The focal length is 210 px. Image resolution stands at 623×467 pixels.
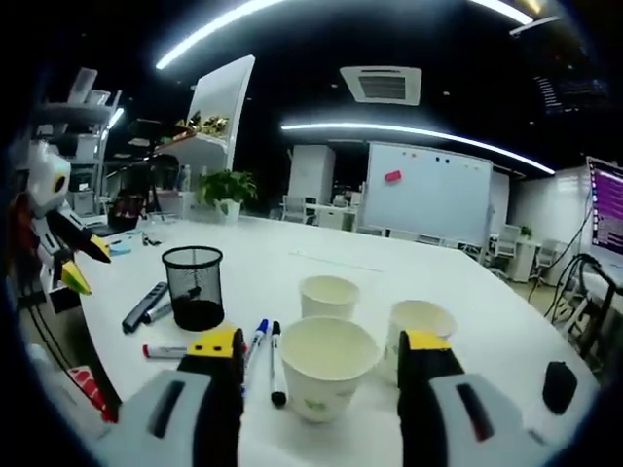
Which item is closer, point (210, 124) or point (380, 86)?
point (210, 124)

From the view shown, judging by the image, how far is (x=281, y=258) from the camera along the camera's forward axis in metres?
0.581

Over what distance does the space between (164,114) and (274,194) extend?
11.862 ft

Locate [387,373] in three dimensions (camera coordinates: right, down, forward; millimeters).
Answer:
(69, 142, 166)

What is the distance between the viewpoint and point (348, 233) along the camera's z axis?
3.797 feet

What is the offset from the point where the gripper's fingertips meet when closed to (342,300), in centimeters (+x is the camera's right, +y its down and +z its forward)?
(1.5, 2.6, 11.5)

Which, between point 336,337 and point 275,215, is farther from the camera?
point 275,215

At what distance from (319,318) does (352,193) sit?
5943 mm

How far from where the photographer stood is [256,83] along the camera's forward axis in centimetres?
247.6

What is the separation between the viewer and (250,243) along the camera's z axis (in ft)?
2.302

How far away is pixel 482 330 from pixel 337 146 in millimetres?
6295

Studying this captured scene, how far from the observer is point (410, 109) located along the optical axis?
9.094 ft

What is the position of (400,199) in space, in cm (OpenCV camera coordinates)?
(52.1, -22.3, 125.3)

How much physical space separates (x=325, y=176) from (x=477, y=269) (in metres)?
5.453

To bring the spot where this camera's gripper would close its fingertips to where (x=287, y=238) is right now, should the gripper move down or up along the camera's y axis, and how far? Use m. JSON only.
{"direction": "up", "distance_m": 0.036}

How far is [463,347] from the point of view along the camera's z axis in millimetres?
214

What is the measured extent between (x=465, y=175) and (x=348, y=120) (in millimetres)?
3275

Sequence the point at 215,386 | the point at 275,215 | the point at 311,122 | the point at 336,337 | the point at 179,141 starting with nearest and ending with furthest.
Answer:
1. the point at 215,386
2. the point at 336,337
3. the point at 179,141
4. the point at 311,122
5. the point at 275,215

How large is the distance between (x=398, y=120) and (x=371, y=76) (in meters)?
1.707

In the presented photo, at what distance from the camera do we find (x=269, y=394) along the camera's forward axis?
147mm

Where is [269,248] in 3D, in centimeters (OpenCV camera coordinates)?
(-17.2, 4.9, 67.3)

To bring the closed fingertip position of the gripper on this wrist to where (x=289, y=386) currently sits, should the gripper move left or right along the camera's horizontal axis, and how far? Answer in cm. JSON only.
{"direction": "left", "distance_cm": 3.5}

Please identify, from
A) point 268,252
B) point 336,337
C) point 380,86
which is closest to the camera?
point 336,337

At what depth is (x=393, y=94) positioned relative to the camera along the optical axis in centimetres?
216.5

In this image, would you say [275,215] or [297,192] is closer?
[275,215]

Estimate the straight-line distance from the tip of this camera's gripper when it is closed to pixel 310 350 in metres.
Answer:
0.060

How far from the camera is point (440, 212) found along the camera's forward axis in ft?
3.778
